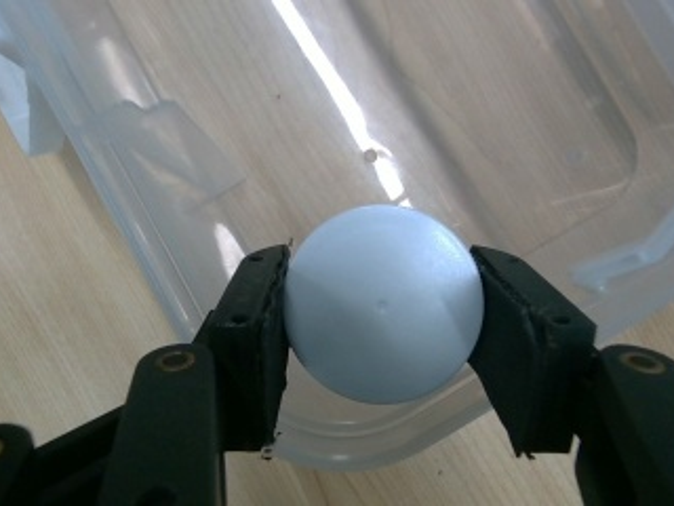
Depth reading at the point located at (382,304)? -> The depth is 8.6 cm.
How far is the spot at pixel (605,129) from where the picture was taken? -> 20.1 cm.
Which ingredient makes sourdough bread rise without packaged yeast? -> A sourdough starter
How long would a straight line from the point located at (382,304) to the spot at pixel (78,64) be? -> approx 19.6 cm
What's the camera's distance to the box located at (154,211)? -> 20.1 cm or so.
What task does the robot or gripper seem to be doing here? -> It seems to be picking up a round, pale object from a clear plastic container or placing it into one.
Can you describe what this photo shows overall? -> Two dark gripper fingers hold a round, pale blue-grey object with a smooth surface. Beneath it is a clear plastic container resting on a light wood-grain surface. A bright streak of light reflects off the plastic.
